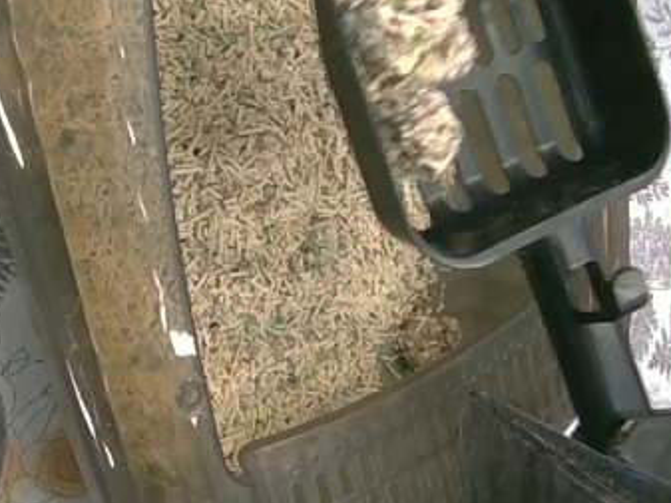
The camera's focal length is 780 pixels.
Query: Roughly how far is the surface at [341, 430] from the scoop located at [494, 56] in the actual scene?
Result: 5.1 inches
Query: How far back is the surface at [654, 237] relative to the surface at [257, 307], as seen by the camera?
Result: 10.0 inches
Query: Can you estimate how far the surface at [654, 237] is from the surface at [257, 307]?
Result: 14.0 inches
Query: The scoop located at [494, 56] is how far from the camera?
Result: 10.0 inches
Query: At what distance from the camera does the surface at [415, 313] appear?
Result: 15.1 inches
